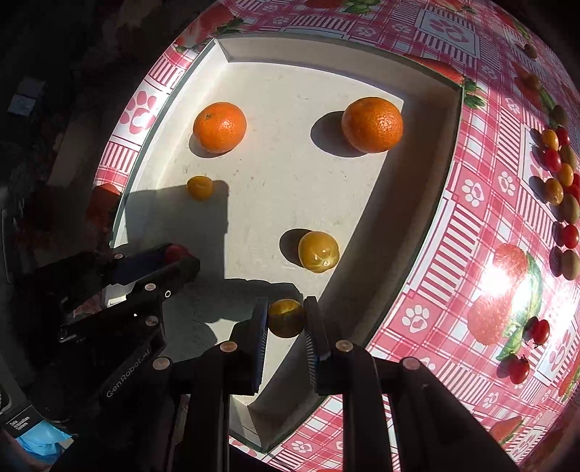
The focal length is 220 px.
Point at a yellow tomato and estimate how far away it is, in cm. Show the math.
Location: (319, 253)
Edge pixels: (298, 252), (339, 252)
Size in pixels = 339 − 298 = 41 px
Physical size ≈ 2.3 cm
Depth = focal length × physical size / size in pixels = 220 × 2.3 / 41 = 12.3 cm
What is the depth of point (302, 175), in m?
0.143
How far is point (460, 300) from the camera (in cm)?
11.3
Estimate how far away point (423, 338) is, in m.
0.121
